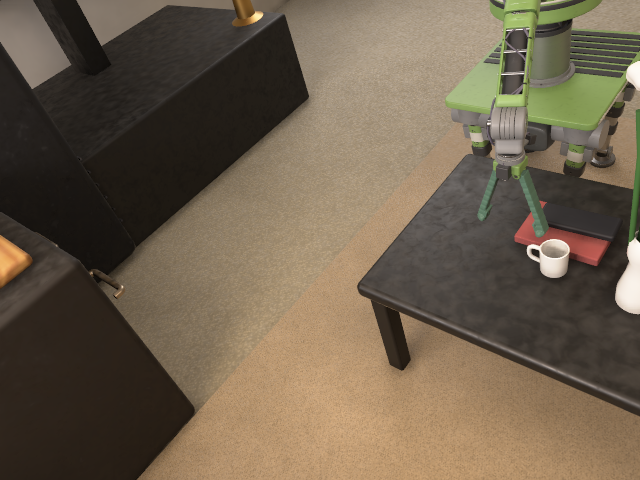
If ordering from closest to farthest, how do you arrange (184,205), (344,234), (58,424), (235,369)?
(58,424) < (235,369) < (344,234) < (184,205)

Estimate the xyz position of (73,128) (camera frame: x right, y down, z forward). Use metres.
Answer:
(-1.138, -0.515, 2.586)

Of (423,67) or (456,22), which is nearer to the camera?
(423,67)

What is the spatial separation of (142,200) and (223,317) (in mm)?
780

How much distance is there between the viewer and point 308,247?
2.383 m

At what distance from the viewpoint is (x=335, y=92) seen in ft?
10.754

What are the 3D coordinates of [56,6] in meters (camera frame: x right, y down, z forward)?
(-1.293, -1.145, 2.747)

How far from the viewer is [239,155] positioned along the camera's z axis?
300.4 cm

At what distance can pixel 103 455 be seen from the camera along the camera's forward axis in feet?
5.434

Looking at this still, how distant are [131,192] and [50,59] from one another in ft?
4.301

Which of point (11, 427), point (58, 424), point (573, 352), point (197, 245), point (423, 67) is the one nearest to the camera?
point (573, 352)

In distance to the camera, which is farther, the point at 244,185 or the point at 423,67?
the point at 423,67

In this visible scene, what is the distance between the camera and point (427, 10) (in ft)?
12.332

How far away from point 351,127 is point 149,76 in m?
1.056

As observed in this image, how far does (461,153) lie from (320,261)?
2.767 feet

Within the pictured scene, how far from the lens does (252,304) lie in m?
2.227

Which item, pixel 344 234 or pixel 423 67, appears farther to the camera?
pixel 423 67

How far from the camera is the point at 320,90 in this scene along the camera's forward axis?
334.1 centimetres

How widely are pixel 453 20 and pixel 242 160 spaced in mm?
1685

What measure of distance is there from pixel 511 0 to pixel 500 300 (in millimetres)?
727

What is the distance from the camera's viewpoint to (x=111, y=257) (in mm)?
2538

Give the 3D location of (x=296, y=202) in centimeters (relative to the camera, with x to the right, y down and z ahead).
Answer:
(-11.0, -17.6, 262.6)

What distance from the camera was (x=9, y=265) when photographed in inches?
54.71
